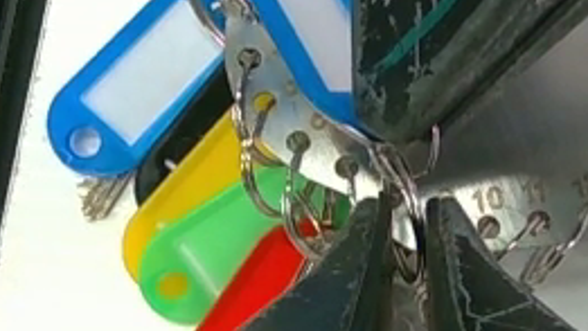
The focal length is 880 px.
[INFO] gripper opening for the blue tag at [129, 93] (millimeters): 21
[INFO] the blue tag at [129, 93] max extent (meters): 0.040
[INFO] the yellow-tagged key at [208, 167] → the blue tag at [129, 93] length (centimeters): 2.6
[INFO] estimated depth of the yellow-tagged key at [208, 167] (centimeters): 17.5
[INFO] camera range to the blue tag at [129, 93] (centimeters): 18.4
